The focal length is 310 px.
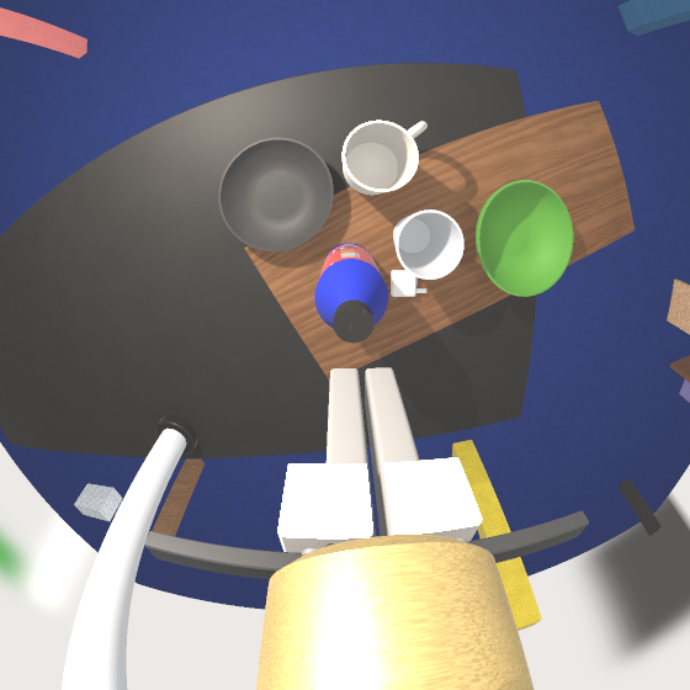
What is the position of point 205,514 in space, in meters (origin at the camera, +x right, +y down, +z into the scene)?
(-1.075, 1.302, 1.958)

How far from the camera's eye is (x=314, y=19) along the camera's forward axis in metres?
0.707

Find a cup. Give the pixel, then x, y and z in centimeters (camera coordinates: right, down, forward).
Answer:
[429,244], at (11.3, -13.4, 38.7)

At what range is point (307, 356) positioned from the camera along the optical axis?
470 mm

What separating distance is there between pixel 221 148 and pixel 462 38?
3.981ft

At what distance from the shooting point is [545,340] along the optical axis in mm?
1316

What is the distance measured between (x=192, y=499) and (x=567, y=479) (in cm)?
289.7

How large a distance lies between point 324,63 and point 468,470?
1.920 meters

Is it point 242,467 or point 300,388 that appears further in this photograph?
point 242,467

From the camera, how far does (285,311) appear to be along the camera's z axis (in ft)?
1.435

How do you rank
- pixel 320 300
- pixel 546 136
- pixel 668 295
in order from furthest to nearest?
pixel 668 295, pixel 546 136, pixel 320 300

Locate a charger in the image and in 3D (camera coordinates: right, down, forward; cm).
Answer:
[404,284], at (8.1, -8.2, 40.6)

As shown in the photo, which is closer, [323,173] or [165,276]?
[323,173]

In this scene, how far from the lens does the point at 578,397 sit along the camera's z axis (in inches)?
58.42

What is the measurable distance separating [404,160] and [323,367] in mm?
318

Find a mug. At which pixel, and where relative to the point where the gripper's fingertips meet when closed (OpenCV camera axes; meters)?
(381, 157), offset (0.038, -0.259, 0.190)

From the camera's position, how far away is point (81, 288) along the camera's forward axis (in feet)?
1.347

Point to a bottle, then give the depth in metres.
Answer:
(348, 288), 0.248 metres

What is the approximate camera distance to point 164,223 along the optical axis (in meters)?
0.374

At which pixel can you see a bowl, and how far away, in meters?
(276, 194), 0.361 meters

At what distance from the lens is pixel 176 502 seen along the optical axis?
135.3cm

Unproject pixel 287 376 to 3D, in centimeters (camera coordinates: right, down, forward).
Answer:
(-9.2, 5.0, 48.6)
